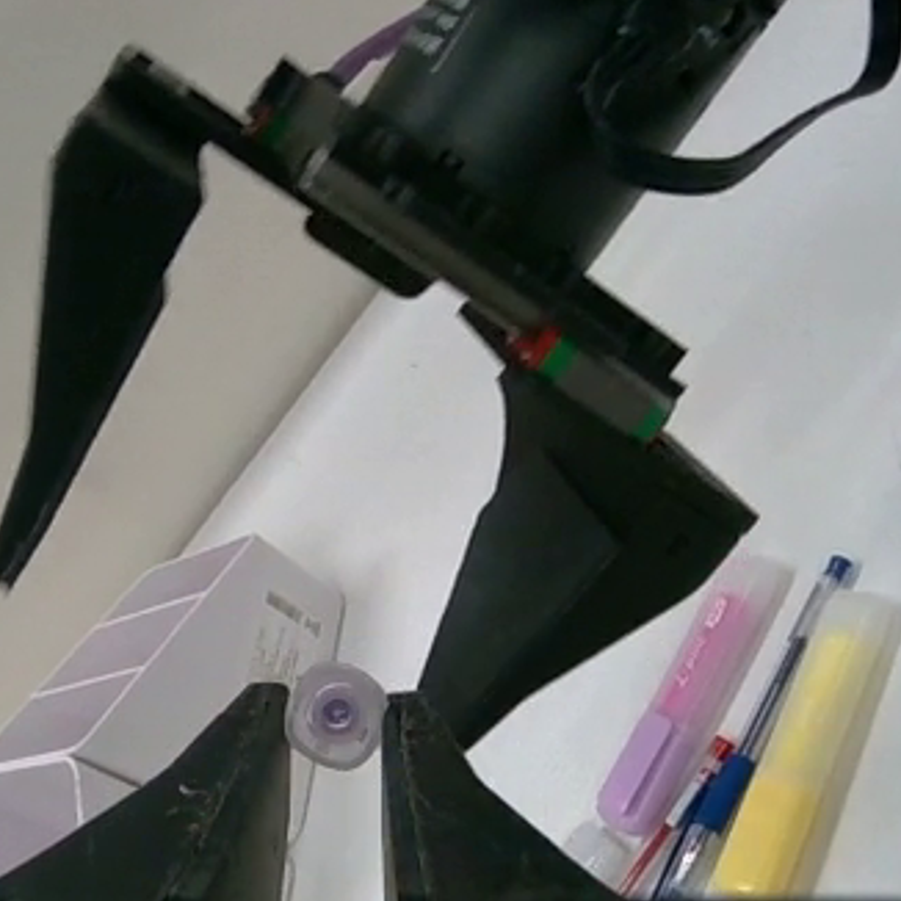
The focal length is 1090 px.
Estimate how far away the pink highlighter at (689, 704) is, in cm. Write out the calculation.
Real size ≈ 12.0 cm
Edges: (624, 830), (766, 559)
Apparent size = √((766 − 624)² + (830 − 559)²) = 306 px
Depth = focal length × real size / apparent size = 1090 × 12.0 / 306 = 42.7 cm
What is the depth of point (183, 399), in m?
0.704
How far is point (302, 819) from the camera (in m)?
0.536
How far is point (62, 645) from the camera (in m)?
0.733
